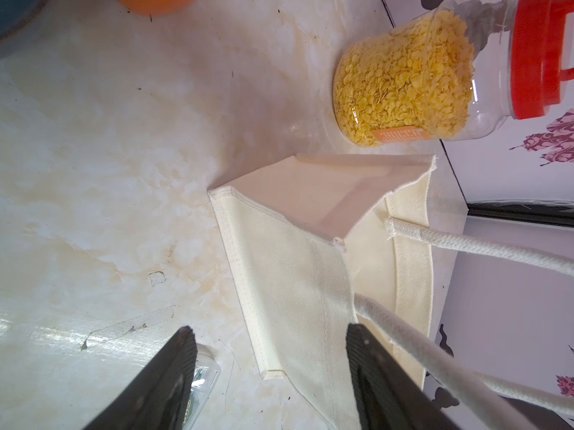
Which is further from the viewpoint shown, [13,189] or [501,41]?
[501,41]

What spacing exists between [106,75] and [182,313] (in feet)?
0.649

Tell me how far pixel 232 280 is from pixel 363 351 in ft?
0.622

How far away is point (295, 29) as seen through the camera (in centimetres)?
27.5

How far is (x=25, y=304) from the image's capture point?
150 millimetres

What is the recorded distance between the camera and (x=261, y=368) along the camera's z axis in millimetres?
300

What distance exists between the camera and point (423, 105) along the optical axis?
26.7 centimetres

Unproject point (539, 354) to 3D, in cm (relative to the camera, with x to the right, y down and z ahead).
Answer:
(63.0, 32.8, 67.3)

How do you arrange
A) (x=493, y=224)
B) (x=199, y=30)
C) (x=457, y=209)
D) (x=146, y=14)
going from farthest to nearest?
(x=493, y=224), (x=457, y=209), (x=199, y=30), (x=146, y=14)

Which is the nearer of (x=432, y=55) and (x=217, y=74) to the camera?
(x=217, y=74)

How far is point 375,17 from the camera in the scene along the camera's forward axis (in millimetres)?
377

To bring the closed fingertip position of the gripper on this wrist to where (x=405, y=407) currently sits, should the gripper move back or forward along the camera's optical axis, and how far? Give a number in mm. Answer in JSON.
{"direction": "back", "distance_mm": 32}

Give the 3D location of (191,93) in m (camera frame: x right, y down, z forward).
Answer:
(-0.086, -0.102, 0.206)

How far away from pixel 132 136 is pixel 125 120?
0.039 feet

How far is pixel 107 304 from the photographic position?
0.183m

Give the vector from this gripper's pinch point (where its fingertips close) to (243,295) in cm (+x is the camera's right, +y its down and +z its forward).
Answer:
(-4.1, 3.6, 17.2)

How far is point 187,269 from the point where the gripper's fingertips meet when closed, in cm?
15.4

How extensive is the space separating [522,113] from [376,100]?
12.9cm

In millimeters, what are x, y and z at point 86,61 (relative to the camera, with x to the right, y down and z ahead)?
(-142, -102, 155)

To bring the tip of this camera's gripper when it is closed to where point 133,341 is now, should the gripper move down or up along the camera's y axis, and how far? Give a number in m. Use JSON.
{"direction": "down", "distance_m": 0.054}

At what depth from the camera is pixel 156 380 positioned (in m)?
0.068

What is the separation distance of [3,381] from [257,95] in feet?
0.960

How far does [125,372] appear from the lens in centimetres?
19.8

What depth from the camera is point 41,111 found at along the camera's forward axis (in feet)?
0.471

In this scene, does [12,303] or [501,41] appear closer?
[12,303]

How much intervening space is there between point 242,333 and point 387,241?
183 millimetres

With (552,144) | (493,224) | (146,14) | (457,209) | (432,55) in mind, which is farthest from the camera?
(493,224)
